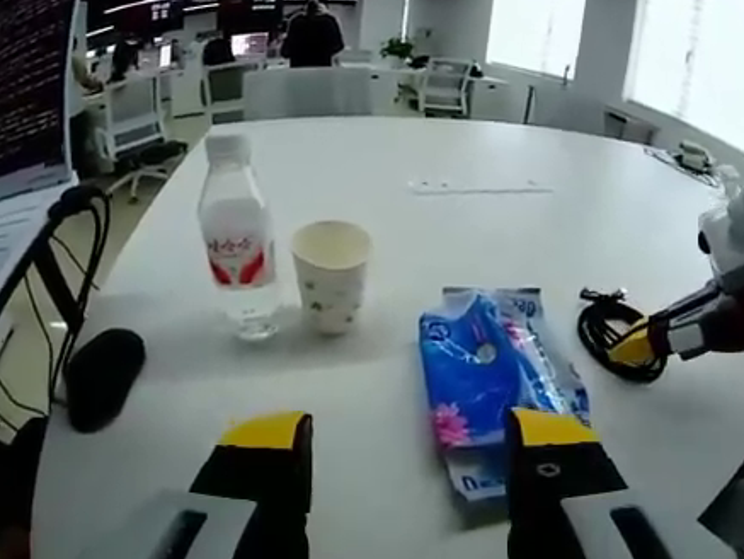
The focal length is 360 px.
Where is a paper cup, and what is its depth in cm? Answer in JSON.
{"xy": [332, 251], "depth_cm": 31.2}
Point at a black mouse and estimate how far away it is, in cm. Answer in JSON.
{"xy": [120, 363], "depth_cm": 21.6}
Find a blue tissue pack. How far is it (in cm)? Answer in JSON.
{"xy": [491, 362], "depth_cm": 25.9}
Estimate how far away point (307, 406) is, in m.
0.24
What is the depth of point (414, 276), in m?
0.39
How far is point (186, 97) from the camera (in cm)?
387.2
